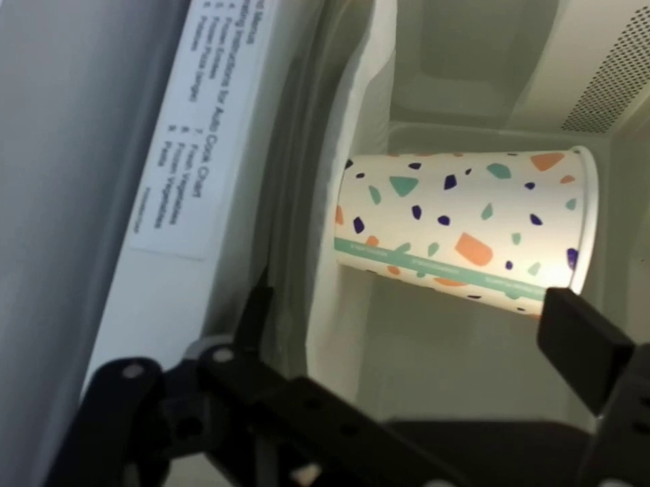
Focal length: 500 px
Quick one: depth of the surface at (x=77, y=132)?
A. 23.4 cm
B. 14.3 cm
B
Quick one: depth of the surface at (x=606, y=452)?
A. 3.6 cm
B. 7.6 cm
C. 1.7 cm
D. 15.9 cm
B
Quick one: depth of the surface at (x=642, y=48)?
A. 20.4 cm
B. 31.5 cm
B
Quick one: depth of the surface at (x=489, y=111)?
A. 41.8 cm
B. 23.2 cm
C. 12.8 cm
A
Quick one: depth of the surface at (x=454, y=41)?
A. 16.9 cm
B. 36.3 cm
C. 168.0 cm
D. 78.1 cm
B
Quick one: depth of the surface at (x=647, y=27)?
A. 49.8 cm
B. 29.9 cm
B
